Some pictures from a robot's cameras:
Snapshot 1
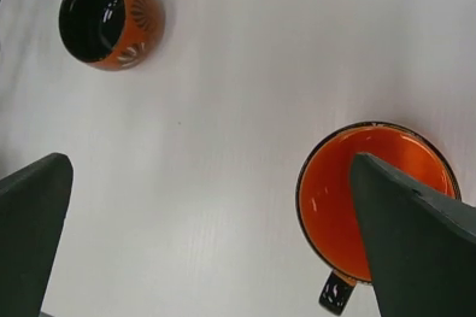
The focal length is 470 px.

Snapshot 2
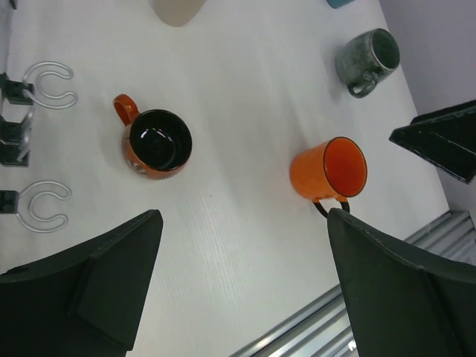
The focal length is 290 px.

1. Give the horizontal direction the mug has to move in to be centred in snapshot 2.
right
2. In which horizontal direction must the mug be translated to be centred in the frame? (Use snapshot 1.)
right
